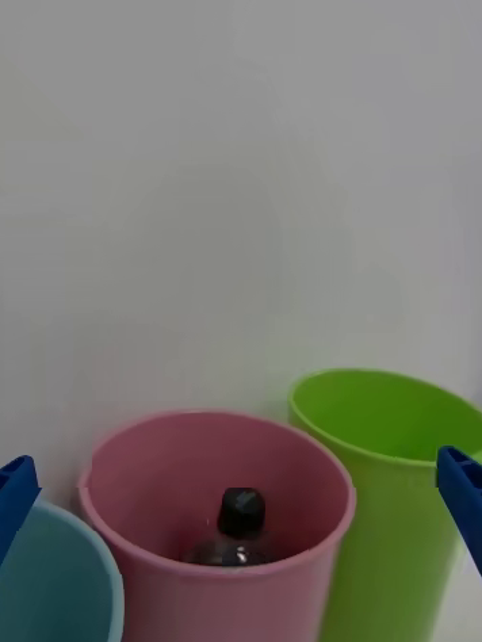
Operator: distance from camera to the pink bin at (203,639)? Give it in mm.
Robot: 264 millimetres
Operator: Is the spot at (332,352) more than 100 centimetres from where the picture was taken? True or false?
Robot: false
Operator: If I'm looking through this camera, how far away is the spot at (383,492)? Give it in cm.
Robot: 36.7 centimetres
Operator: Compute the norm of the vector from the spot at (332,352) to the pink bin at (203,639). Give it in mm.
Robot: 331 millimetres
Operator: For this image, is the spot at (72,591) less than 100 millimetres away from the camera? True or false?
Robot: false
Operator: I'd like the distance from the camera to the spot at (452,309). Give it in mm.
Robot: 721 millimetres
